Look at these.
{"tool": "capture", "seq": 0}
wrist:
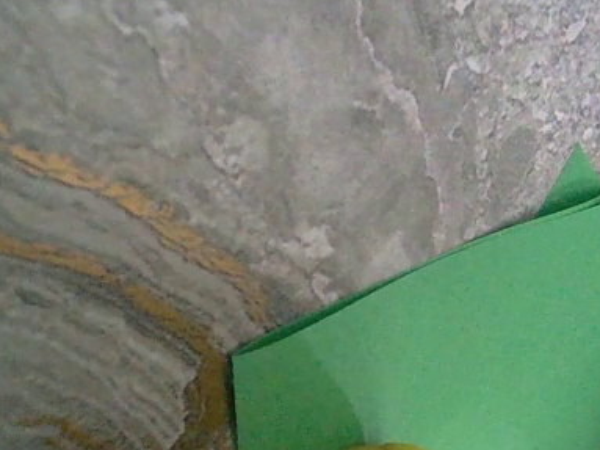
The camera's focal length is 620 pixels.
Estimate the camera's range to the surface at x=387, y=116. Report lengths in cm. 7.3cm
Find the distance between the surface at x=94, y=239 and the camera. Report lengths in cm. 5.4cm
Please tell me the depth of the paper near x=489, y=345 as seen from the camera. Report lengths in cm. 9.9cm
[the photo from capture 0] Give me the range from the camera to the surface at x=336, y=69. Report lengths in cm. 6.6cm
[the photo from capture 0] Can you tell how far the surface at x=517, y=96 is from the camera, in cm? 8.9cm
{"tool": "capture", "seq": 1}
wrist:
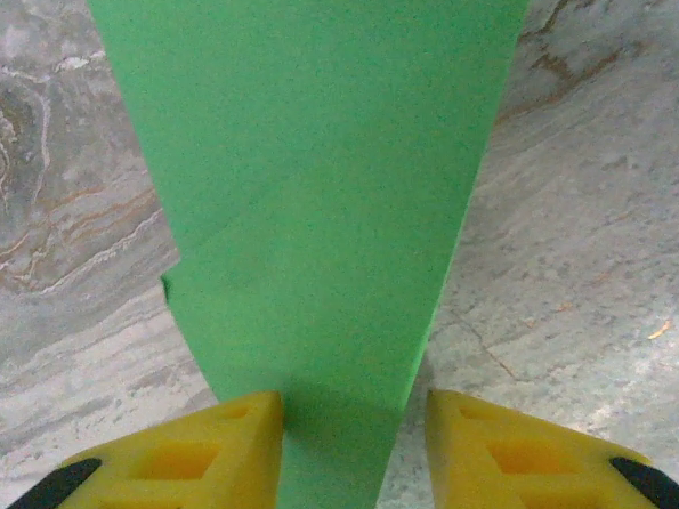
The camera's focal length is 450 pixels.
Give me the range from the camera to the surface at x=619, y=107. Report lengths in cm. 9.8cm
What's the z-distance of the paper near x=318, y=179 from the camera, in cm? 11.0cm
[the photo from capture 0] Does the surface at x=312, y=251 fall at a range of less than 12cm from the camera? Yes
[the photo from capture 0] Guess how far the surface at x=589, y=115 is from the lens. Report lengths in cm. 10.5cm
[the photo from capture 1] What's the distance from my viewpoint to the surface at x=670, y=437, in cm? 9.6cm
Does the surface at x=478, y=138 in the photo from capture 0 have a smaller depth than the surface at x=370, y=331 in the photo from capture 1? Yes
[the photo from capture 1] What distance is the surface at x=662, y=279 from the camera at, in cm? 9.7cm
